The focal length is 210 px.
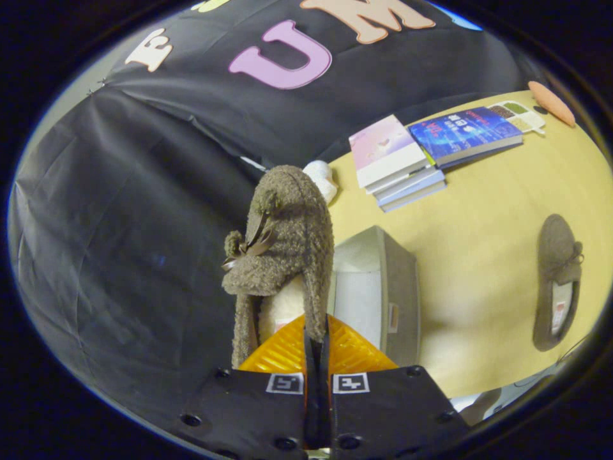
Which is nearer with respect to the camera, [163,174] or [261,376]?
[261,376]

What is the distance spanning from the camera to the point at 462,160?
326mm

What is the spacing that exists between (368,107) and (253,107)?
42.7 cm

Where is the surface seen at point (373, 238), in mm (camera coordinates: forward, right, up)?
(267, 89, -13)

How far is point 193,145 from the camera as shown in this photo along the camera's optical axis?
0.691 metres

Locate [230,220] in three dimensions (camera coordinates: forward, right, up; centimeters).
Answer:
(74.3, -28.4, 4.4)

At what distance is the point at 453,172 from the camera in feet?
1.212

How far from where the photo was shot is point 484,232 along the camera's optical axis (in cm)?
27.4

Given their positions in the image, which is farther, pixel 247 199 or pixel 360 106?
pixel 247 199

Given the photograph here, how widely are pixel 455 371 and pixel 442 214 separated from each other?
0.345 meters

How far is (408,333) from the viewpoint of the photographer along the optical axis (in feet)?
0.776

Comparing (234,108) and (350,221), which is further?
(234,108)

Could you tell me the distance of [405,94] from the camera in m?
0.529

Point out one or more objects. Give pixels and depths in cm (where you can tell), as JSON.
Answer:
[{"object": "yellow worktop", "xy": [481, 243], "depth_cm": 27.3}, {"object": "grey storage box", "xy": [398, 287], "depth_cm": 23.8}, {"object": "slipper", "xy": [283, 236]}]

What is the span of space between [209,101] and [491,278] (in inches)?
40.62

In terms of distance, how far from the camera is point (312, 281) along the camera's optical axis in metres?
0.118

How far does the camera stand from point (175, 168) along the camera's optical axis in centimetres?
62.4

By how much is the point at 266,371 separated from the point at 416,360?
313mm
